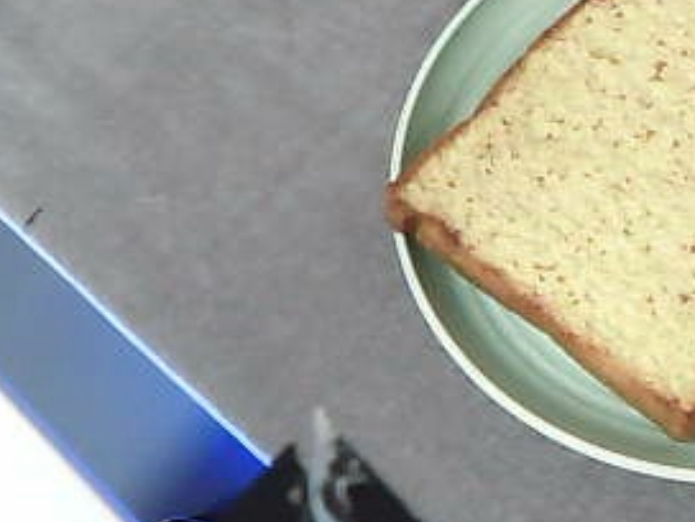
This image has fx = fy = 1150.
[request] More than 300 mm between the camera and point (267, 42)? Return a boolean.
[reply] True
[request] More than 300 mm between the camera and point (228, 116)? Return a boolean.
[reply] True
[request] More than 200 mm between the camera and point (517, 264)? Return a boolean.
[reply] True
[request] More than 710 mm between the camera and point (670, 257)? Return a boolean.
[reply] False
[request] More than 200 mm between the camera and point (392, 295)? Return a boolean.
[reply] True
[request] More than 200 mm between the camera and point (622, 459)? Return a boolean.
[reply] True
